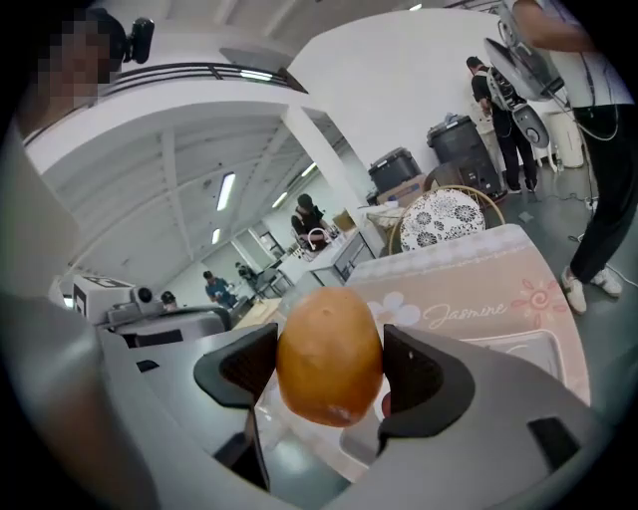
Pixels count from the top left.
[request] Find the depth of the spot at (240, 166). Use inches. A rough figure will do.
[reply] 95 inches
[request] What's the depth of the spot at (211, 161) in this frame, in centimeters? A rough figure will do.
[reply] 177 centimeters
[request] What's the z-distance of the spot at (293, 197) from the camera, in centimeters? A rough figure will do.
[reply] 529 centimeters
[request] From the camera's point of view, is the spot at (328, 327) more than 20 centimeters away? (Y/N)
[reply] N
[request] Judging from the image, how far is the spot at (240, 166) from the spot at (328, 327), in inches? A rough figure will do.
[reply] 130 inches
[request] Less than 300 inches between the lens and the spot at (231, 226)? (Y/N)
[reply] Y
